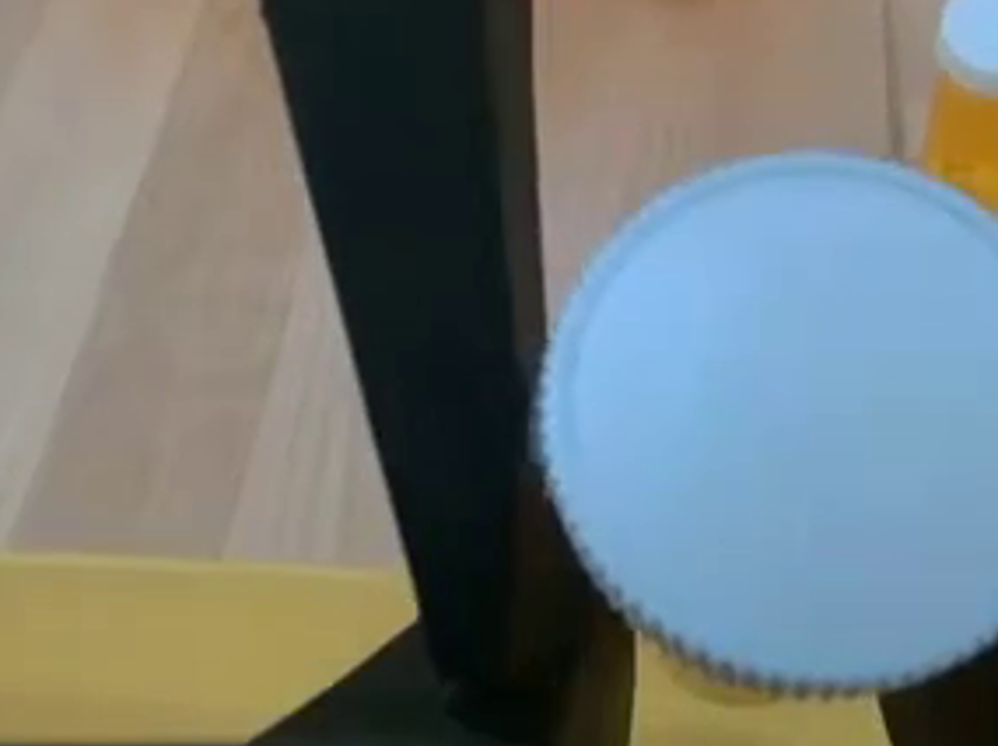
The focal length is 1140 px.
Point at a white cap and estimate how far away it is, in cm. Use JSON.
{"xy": [824, 383], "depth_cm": 5.2}
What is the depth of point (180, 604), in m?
0.227
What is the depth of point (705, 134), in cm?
28.2
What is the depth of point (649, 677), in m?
0.215
